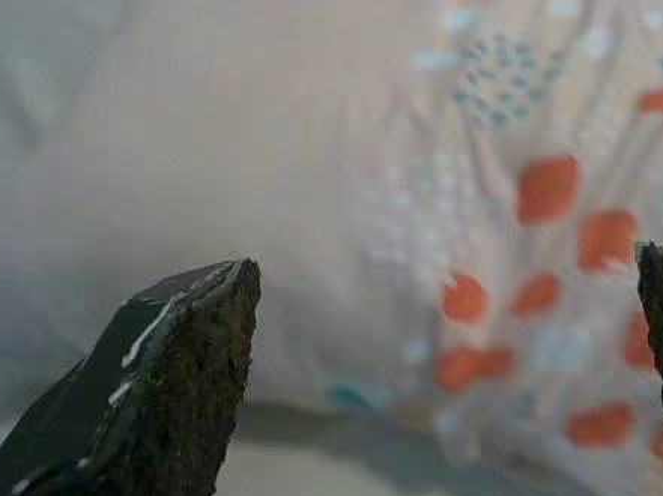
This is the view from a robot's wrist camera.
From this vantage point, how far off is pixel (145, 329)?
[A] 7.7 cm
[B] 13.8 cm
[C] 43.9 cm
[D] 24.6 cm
A
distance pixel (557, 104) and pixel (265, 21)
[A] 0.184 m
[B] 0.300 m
A
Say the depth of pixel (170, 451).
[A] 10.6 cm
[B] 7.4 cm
B
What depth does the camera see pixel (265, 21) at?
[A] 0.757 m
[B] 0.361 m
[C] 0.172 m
B
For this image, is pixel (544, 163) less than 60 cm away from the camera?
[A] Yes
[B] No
A
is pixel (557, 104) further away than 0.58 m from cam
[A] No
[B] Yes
A
